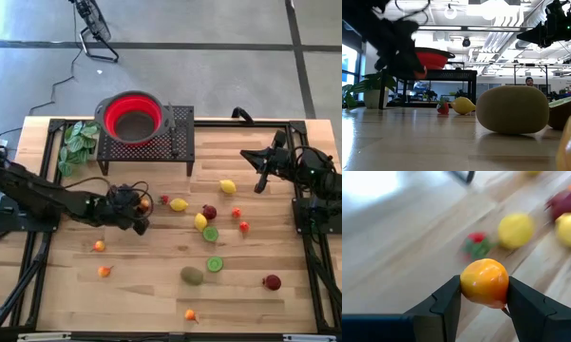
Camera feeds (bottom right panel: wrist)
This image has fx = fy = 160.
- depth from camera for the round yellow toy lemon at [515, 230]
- 0.188 m
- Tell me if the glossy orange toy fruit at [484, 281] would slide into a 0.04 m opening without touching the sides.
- Yes
